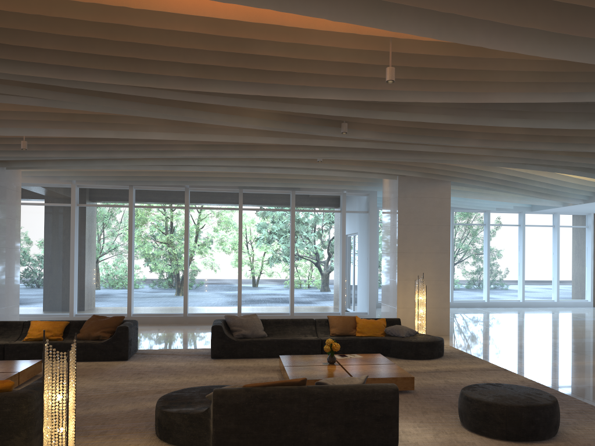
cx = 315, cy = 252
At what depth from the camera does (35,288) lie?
42.3 feet

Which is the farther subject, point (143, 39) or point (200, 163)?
point (200, 163)

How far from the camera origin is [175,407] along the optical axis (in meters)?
4.87

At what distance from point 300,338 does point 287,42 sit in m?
5.22

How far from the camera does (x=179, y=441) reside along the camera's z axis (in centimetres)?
463

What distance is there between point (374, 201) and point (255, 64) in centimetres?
903

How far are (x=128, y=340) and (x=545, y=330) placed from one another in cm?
981

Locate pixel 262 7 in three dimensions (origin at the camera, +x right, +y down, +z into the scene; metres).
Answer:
(-0.37, -1.73, 3.63)

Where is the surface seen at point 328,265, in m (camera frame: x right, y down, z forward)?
(0.34, 0.34, 14.01)

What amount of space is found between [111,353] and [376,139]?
5421mm

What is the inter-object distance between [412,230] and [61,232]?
8706mm

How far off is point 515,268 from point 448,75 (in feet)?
49.0

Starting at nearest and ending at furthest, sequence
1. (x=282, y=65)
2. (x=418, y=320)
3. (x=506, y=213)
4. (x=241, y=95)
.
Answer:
(x=282, y=65) → (x=241, y=95) → (x=418, y=320) → (x=506, y=213)

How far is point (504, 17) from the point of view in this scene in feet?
13.1

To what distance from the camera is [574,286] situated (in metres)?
19.4

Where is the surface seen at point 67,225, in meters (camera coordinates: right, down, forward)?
(-6.27, -0.70, 13.01)

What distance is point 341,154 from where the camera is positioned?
8.98 m

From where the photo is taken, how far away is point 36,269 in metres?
12.9

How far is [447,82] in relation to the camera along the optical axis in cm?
565

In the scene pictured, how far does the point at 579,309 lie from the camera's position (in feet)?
60.1

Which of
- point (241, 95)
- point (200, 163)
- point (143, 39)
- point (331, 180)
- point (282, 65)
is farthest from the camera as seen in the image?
point (331, 180)

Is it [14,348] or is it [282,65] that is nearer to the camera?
[282,65]

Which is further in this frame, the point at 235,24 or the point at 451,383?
the point at 451,383
